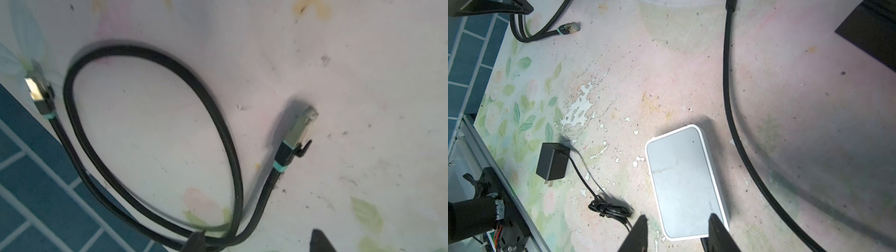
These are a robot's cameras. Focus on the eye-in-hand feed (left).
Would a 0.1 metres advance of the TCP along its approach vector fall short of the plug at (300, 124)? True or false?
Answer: False
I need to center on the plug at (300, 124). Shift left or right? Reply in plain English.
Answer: To bring the tool in line with the plug at (300, 124), nudge it right.
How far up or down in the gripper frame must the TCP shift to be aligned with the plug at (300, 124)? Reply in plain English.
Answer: From the hand camera's perspective, the plug at (300, 124) is offset from the gripper centerline by 0.010 metres up.
